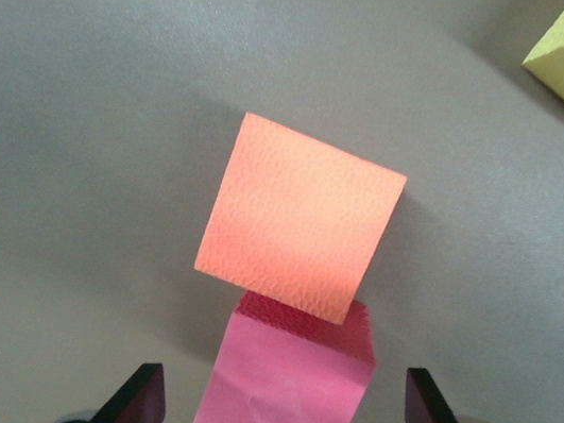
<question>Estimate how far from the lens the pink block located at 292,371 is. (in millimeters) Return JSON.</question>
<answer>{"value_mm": 161}</answer>
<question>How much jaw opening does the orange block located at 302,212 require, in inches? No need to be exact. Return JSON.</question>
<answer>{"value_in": 2}</answer>
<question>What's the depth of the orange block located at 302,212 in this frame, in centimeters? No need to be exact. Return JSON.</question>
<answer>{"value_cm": 15}</answer>
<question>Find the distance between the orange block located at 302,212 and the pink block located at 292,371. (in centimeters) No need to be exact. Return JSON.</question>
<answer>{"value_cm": 6}</answer>
